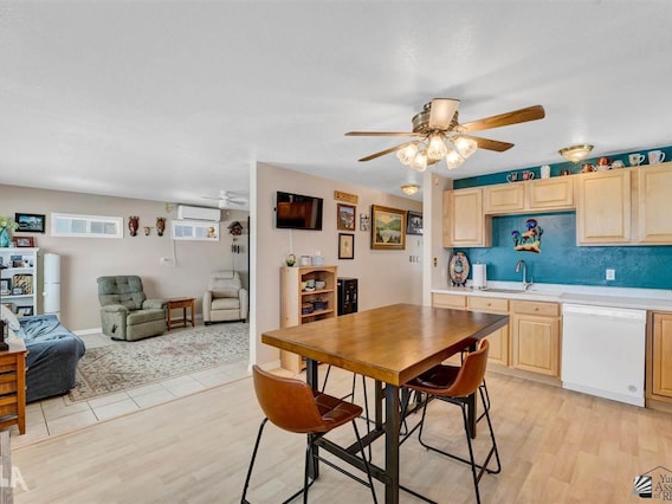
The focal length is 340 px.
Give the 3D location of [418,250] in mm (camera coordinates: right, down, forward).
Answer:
(1581, -34, 6393)

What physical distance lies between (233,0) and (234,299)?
5.81m

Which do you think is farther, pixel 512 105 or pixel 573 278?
pixel 573 278

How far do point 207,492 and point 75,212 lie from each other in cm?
556

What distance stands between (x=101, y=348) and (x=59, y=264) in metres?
1.66

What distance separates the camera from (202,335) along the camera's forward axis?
5.62 meters

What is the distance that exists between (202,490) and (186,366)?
2379 mm

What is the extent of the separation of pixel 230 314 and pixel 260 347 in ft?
9.43

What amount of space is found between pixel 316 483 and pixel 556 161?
3837 mm

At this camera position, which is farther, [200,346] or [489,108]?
[200,346]

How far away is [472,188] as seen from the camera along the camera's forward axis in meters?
4.11

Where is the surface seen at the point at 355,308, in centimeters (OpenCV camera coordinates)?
(28, 80, 478)

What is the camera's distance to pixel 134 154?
3.52 m

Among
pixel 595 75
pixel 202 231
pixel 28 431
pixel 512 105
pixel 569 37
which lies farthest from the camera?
pixel 202 231

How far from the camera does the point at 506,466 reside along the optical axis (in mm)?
2134

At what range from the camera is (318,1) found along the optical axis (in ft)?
4.44

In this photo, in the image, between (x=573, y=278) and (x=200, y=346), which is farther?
(x=200, y=346)

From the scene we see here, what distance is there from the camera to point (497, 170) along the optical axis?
161 inches

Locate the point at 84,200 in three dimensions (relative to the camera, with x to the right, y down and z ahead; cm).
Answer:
(-424, -87, 576)

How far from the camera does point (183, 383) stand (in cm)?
356

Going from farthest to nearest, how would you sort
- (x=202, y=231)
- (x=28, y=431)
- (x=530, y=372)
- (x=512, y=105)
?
(x=202, y=231)
(x=530, y=372)
(x=28, y=431)
(x=512, y=105)

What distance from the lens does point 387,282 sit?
5681 mm

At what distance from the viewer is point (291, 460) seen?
2.24 metres
